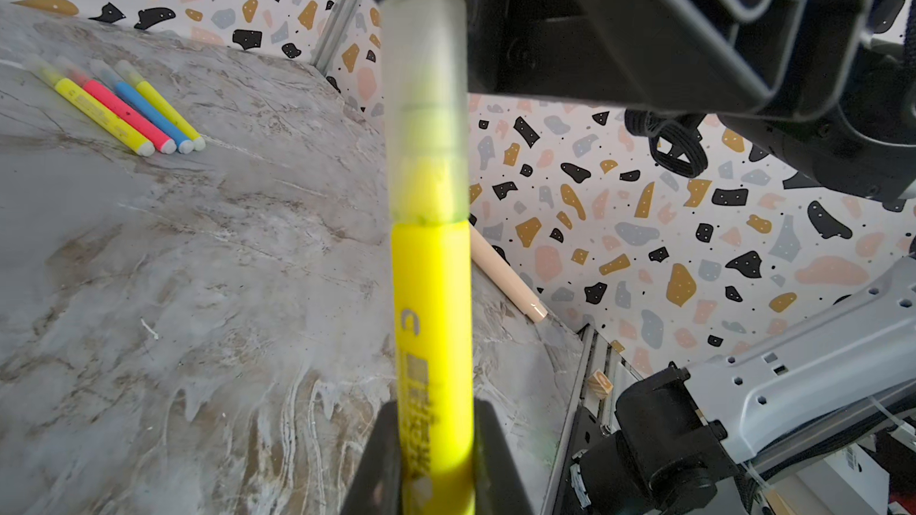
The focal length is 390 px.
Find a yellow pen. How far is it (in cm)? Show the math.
Pixel: (85, 103)
Opposite edges: (28, 58), (152, 154)
Span in pixels = √((152 − 28)² + (154 − 58)²) = 157 px
Real span ≈ 14.2 cm
Distance = focal length × real span ÷ span in pixels = 390 × 14.2 ÷ 157 = 35.3 cm
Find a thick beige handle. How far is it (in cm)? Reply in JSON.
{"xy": [505, 279], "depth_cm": 57.8}
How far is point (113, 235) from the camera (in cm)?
30.2
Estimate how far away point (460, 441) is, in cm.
6.9
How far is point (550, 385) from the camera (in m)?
0.496
